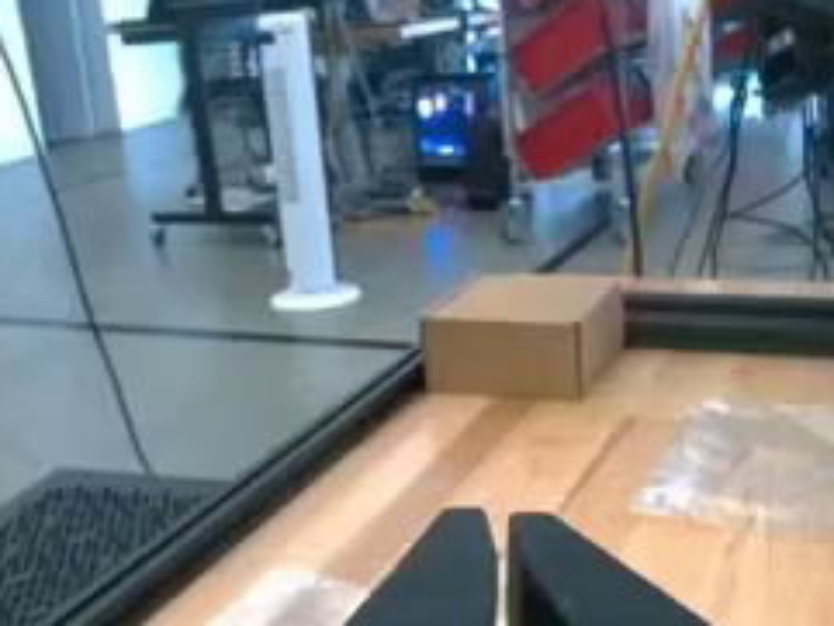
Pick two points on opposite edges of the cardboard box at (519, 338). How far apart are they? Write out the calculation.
Real span ≈ 13.2 cm
Opposite edges: (423, 338), (621, 338)
Apparent span = 621 - 423 = 198 px
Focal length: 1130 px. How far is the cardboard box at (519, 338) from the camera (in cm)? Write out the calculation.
Distance = focal length · real span / apparent span = 1130 · 13.2 / 198 = 75.3 cm
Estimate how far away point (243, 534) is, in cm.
56.6
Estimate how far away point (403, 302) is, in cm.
359.0
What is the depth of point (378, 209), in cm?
473.3
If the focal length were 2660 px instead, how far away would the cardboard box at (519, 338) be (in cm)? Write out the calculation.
Distance = focal length · real span / apparent span = 2660 · 13.2 / 198 = 177.3 cm
